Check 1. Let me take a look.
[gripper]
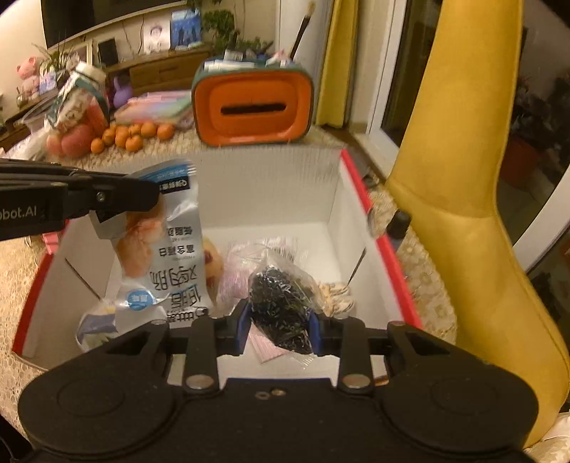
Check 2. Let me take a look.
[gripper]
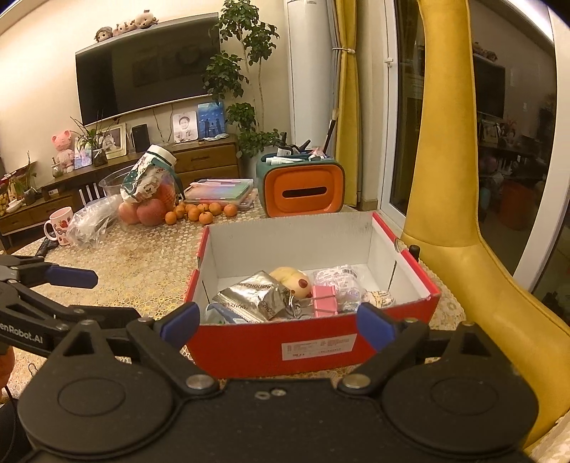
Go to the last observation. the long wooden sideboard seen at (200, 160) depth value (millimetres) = 1669
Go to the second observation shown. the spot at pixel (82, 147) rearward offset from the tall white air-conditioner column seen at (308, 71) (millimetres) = 225
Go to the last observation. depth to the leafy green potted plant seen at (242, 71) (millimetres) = 1573
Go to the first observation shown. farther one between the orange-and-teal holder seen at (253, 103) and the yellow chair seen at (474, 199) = orange-and-teal holder
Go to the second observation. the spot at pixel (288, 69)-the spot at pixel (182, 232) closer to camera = spot at pixel (182, 232)
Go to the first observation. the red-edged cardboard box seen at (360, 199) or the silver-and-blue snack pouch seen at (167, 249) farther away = red-edged cardboard box
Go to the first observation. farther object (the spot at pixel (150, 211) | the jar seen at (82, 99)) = jar seen at (82, 99)
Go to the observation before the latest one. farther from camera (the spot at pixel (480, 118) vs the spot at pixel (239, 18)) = spot at pixel (239, 18)
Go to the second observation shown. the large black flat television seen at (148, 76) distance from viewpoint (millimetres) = 1505
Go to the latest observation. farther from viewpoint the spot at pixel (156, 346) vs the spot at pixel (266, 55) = spot at pixel (266, 55)
